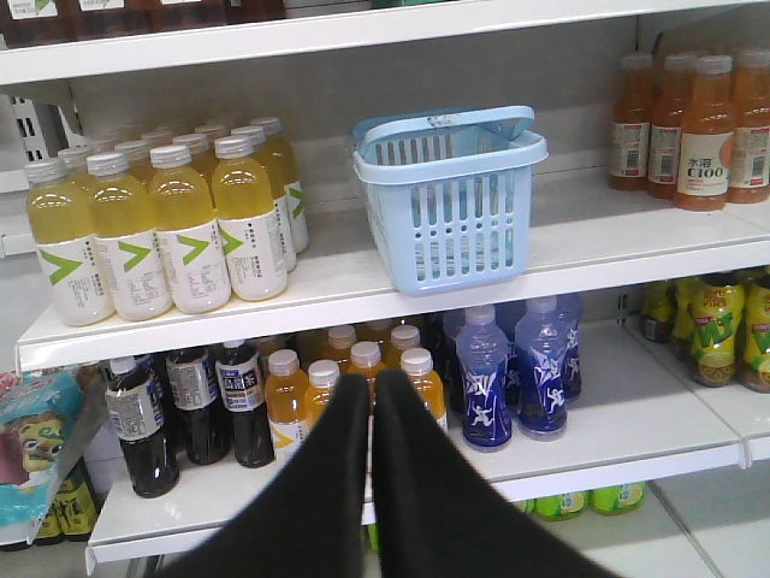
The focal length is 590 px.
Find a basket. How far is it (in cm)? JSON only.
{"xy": [451, 199], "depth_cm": 60.6}
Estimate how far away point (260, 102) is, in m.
0.926
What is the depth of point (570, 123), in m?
0.984
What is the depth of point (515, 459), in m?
0.830
